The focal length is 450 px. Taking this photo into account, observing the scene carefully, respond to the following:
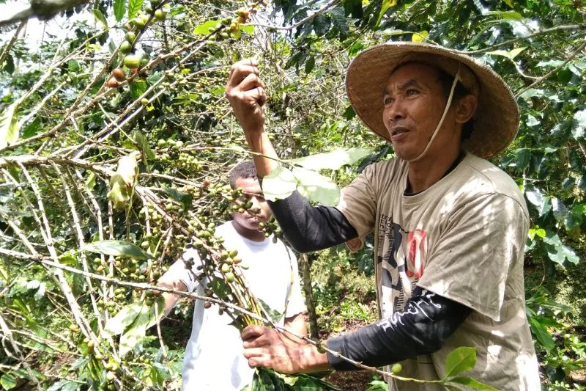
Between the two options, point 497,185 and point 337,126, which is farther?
point 337,126

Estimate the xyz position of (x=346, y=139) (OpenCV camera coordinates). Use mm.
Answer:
(491, -521, 4137)

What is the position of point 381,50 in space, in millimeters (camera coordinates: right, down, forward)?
(281, -455, 1412)

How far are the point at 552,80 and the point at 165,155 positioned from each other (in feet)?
7.51

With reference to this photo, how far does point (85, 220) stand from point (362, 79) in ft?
8.11

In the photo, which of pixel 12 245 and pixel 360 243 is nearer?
pixel 360 243

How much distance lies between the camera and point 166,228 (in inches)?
47.7

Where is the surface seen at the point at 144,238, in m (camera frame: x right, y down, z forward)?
(-0.37, 0.11, 1.11)

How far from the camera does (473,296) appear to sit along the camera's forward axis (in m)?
1.08

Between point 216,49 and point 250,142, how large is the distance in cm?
261

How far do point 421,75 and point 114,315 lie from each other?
43.0 inches

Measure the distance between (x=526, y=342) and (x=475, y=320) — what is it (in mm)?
191

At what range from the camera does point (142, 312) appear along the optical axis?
3.29 feet

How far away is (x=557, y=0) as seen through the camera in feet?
7.18

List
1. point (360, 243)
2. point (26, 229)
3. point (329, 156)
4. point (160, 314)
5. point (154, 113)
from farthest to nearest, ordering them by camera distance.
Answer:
point (154, 113) → point (26, 229) → point (360, 243) → point (160, 314) → point (329, 156)

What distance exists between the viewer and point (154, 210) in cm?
116

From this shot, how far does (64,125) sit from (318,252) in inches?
217

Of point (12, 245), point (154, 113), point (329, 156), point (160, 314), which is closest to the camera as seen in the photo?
point (329, 156)

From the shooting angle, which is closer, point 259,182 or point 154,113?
point 259,182

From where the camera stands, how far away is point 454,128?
1387mm

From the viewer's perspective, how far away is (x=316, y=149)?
14.5 feet

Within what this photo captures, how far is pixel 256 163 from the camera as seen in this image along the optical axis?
1.27 metres

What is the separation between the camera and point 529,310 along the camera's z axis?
231 cm
